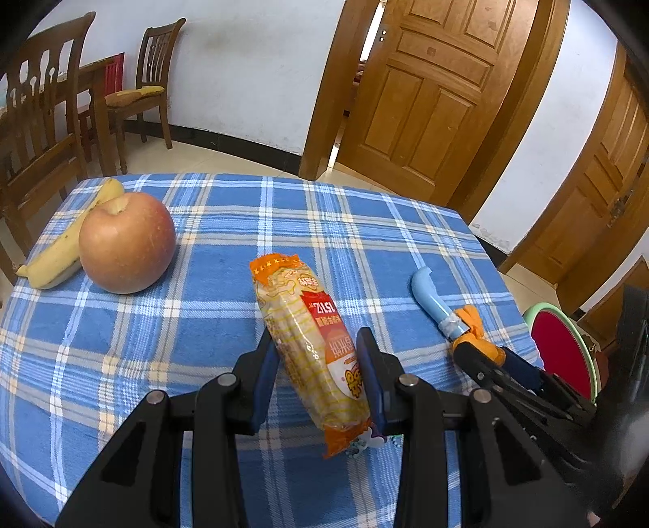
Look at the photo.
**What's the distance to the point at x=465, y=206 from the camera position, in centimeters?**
111.3

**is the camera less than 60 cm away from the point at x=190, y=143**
No

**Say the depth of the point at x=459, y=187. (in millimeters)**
1215

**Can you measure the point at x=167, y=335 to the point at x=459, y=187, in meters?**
1.488

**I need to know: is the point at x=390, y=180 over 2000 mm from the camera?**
No

